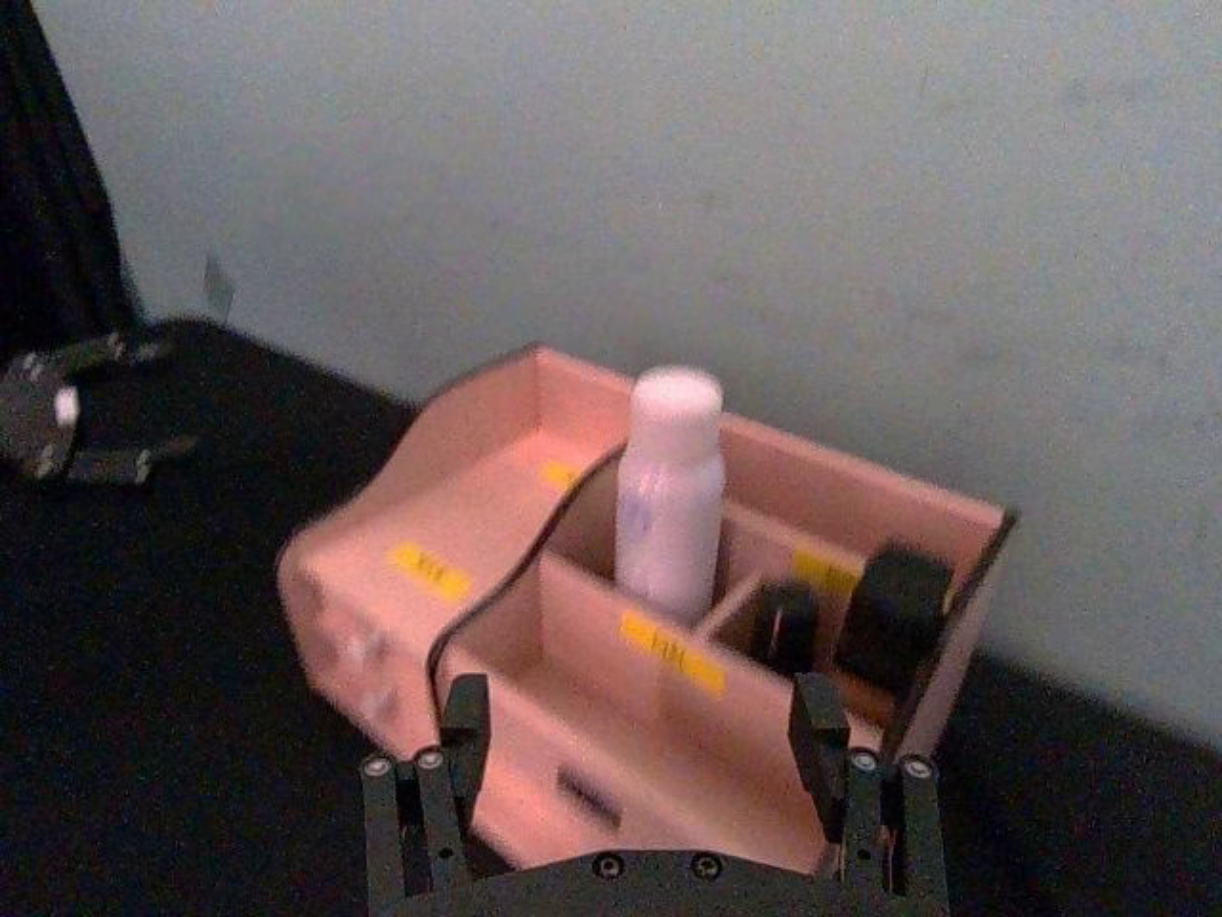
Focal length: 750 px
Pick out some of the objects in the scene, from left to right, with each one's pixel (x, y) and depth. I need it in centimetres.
pink desk organizer: [484, 543], 38.0 cm
white bottle: [671, 482], 29.0 cm

